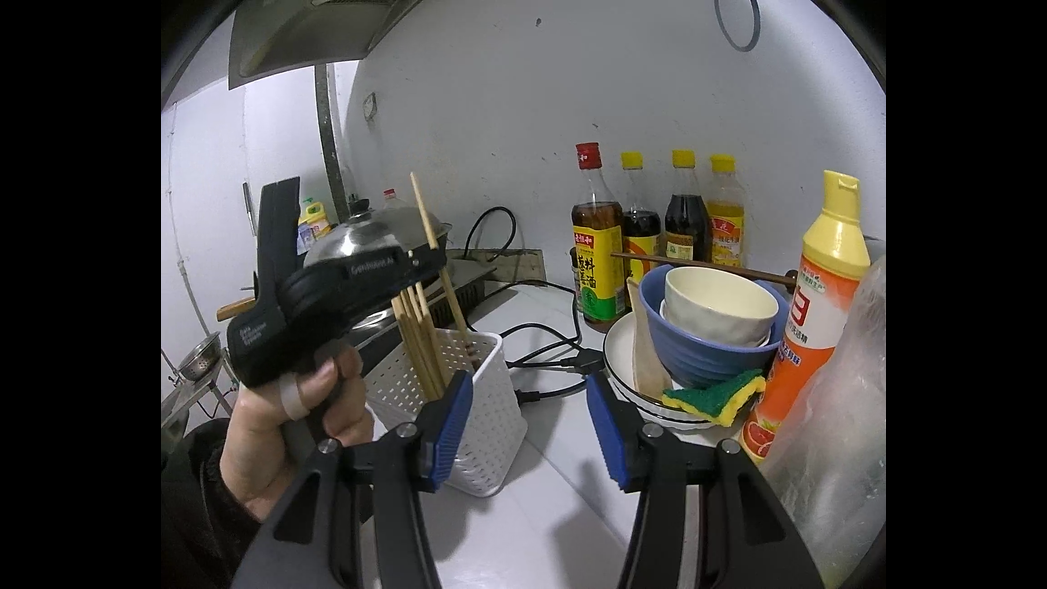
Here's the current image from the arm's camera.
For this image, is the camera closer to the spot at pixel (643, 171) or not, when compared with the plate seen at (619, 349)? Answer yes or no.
no
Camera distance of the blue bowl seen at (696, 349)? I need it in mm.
It's about 182 mm away.
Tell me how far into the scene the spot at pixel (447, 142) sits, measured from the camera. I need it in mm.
About 569 mm.
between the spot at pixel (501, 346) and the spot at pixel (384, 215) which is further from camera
The spot at pixel (384, 215) is the more distant one.
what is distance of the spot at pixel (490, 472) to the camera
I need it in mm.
Maybe 197 mm.
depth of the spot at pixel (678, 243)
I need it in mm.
I'd estimate 314 mm.
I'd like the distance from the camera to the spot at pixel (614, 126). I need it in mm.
The depth is 355 mm.
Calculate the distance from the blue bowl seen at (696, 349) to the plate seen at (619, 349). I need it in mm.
That's roughly 120 mm.
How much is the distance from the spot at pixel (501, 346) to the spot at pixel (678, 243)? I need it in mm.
Just about 260 mm.
